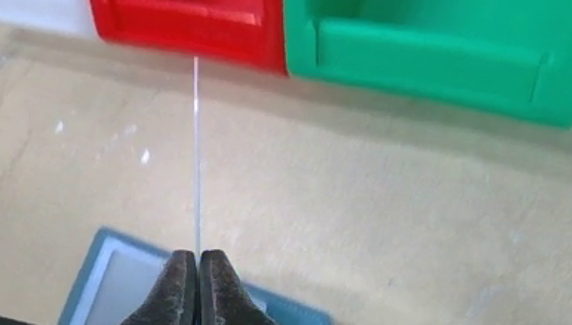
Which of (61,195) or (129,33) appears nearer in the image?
(129,33)

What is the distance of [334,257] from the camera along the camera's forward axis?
0.980 ft

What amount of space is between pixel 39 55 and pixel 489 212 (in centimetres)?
29.5

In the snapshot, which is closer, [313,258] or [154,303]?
[154,303]

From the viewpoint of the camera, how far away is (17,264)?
365 millimetres

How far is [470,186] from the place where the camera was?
0.288 metres

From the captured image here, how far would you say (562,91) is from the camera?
24.7 centimetres

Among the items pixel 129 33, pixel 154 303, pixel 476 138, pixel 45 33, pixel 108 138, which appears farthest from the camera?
pixel 45 33

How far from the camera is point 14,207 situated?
0.379 meters

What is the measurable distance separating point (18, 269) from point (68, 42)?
0.148 m

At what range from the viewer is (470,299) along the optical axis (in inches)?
10.73

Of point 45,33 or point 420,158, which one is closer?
point 420,158

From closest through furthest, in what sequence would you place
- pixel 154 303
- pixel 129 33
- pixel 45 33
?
pixel 154 303 → pixel 129 33 → pixel 45 33

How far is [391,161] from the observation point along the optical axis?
30.4 cm

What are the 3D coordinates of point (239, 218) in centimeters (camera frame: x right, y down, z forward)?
(-2.4, 2.8, 32.2)

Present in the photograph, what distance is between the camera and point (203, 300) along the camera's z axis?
4.25 inches

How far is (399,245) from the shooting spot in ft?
0.951

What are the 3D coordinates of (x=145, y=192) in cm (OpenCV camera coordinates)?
(-7.8, 1.6, 34.7)

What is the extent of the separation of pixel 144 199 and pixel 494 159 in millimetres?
177

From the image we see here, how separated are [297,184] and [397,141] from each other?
0.051m

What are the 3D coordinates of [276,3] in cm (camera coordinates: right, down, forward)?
(-0.5, -6.9, 28.6)

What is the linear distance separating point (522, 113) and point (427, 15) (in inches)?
3.13

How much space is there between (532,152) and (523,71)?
0.047 m
